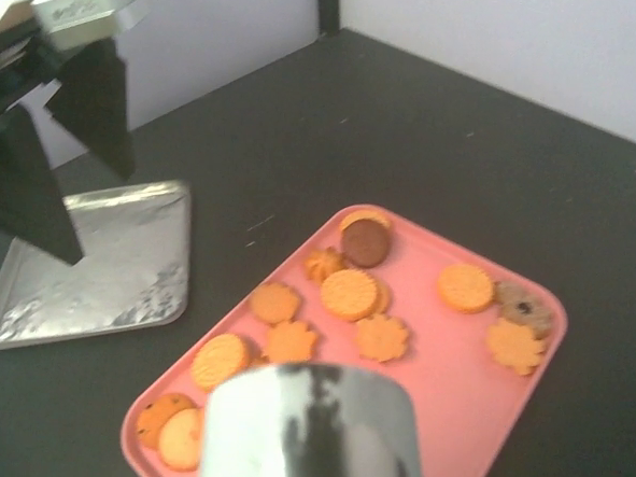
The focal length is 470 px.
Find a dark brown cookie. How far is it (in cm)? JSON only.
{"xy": [364, 237], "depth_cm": 41.9}
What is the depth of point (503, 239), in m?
0.44
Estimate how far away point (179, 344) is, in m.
0.39
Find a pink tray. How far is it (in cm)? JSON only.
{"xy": [468, 393], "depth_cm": 33.7}
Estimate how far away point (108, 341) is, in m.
0.40
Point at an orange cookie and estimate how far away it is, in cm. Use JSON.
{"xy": [465, 283], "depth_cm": 39.1}
